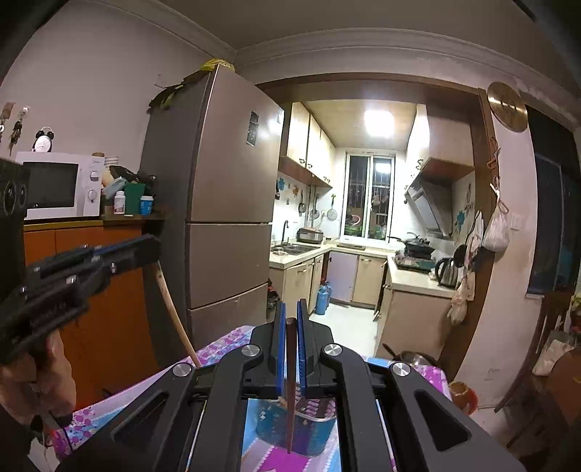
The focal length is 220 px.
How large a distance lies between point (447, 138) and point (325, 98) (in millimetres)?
925

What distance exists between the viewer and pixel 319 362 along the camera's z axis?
0.08m

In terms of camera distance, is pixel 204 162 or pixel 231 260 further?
pixel 231 260

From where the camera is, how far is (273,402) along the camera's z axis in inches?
11.90

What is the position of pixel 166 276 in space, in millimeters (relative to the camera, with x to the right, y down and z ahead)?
(-545, 130, 878)

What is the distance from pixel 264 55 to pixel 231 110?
1000 mm

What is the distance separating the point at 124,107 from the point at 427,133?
1938 millimetres

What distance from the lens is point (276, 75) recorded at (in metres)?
1.26

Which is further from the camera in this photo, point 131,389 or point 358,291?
point 358,291

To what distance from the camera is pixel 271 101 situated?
1.03m

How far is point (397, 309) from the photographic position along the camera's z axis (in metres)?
1.36

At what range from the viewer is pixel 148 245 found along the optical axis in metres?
0.13

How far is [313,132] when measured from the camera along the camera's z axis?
226.3 centimetres

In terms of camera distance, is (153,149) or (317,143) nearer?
(153,149)

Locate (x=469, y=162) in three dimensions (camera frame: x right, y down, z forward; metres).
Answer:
(1.223, -0.576, 1.069)

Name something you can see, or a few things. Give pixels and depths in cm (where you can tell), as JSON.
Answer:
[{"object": "microwave", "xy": [58, 185]}, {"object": "open kitchen doorway", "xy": [363, 326], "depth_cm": 234.1}, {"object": "darker red-brown chopstick", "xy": [289, 399]}, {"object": "tall fridge", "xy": [225, 203], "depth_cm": 90.0}]

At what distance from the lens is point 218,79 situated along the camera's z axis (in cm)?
69.9

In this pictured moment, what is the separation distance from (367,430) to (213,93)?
992 mm
